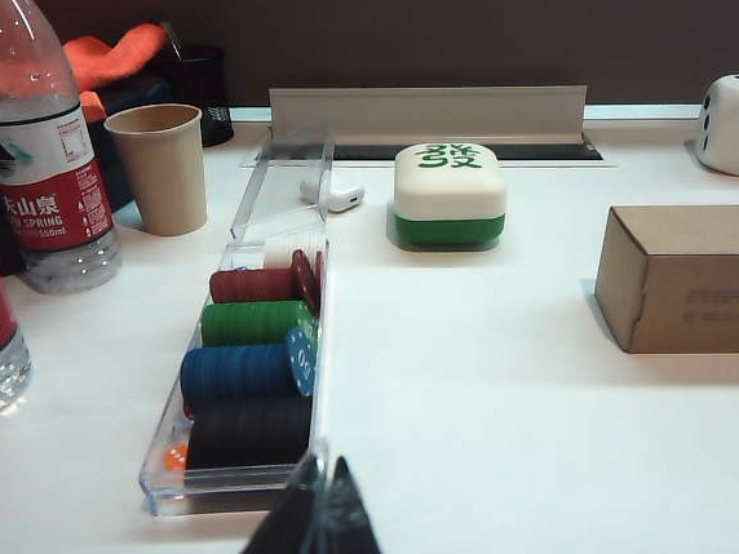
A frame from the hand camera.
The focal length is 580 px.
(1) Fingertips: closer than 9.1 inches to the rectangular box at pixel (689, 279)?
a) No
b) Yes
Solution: a
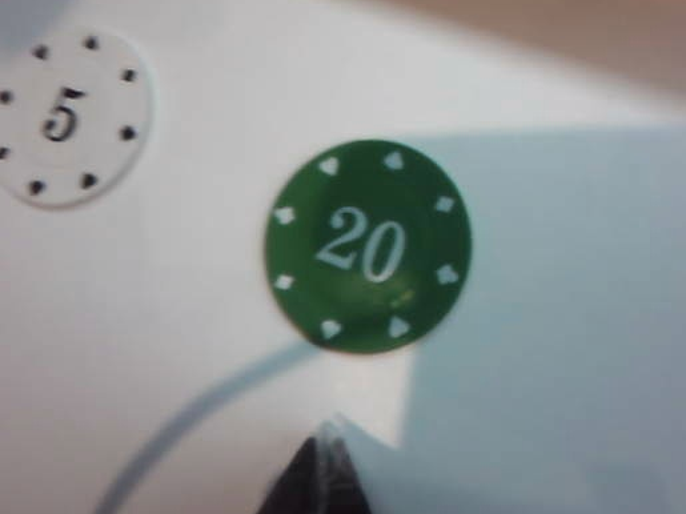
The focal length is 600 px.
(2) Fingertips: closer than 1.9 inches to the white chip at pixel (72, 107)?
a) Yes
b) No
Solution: b
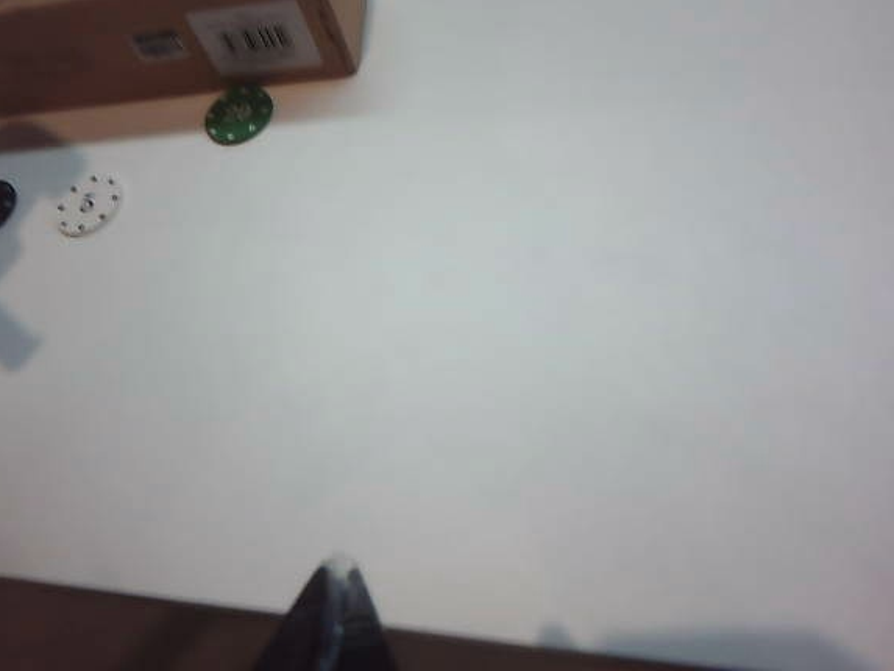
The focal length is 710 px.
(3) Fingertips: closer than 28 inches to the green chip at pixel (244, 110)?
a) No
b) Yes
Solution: b
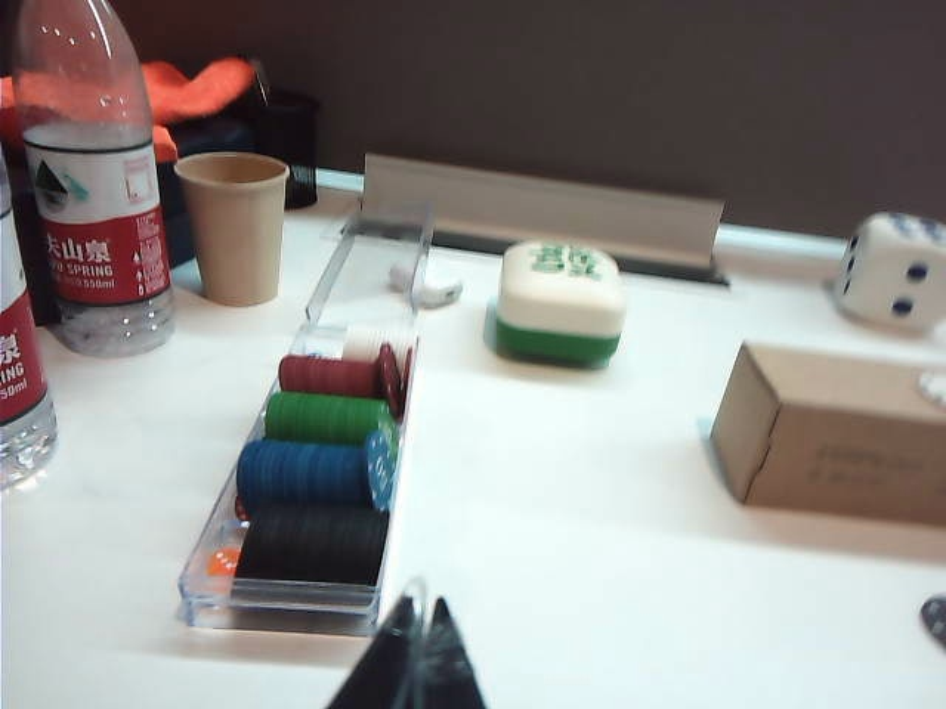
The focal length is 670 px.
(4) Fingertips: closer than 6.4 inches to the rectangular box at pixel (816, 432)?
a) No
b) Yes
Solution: a
